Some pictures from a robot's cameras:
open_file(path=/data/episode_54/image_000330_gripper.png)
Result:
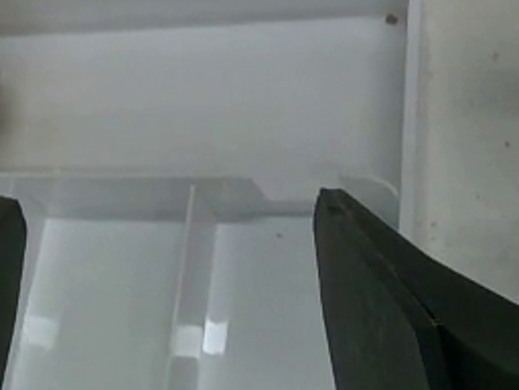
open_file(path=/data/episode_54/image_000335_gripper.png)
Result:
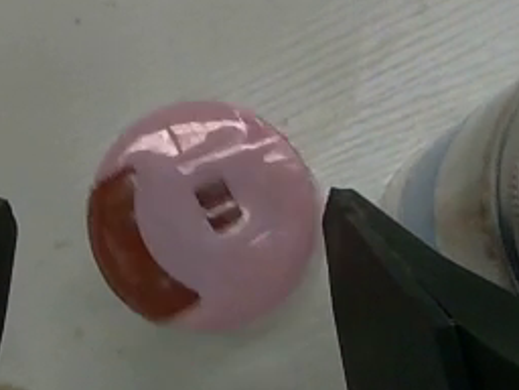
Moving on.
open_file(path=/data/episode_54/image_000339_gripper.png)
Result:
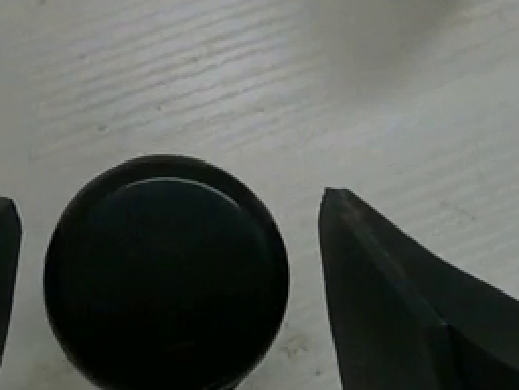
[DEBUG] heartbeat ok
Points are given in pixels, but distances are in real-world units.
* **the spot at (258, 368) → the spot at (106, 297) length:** 11.4 cm
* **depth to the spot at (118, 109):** 23.6 cm
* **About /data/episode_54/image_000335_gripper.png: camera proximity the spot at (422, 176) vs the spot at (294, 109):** the spot at (422, 176)
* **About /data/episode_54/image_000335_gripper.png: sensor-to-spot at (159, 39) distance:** 27.3 cm
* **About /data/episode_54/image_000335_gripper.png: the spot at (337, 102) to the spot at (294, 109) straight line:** 1.4 cm
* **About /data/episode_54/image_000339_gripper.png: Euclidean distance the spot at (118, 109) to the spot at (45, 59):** 2.7 cm
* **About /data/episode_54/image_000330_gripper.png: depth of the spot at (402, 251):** 11.2 cm
